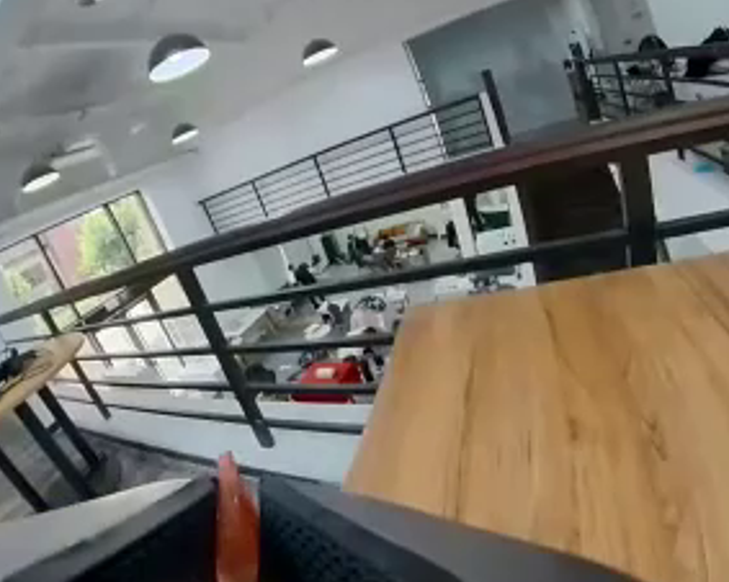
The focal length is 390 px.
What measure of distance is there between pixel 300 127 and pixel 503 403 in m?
6.185

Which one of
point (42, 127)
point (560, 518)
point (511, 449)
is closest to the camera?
point (560, 518)

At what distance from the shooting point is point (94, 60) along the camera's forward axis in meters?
3.263

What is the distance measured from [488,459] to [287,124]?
636.8 centimetres

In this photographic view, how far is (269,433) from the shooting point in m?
1.387

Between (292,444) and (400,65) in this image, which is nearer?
(292,444)

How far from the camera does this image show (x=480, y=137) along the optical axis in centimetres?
538.2

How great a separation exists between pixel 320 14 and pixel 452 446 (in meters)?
6.070

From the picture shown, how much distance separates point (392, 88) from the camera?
5.381 m

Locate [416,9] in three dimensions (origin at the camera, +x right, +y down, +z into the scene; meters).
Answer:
(0.888, -3.743, 4.763)

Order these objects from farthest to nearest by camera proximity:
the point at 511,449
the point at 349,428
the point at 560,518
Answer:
the point at 349,428 → the point at 511,449 → the point at 560,518

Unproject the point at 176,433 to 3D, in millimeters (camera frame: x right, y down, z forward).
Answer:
(-862, 695, 1628)

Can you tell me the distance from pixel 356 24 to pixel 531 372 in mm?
5858

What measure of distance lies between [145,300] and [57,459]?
516.3 cm

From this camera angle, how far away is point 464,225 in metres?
6.008

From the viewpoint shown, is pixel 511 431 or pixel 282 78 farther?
pixel 282 78

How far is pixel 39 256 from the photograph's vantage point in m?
4.573

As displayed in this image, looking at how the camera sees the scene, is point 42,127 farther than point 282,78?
No

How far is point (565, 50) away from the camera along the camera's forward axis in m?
4.769

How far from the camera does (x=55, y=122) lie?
375.7 centimetres

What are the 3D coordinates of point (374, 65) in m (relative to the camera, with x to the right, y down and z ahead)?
(0.283, -3.206, 5.281)

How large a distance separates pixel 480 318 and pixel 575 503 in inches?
14.43

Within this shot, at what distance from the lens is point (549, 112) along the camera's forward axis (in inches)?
205.72
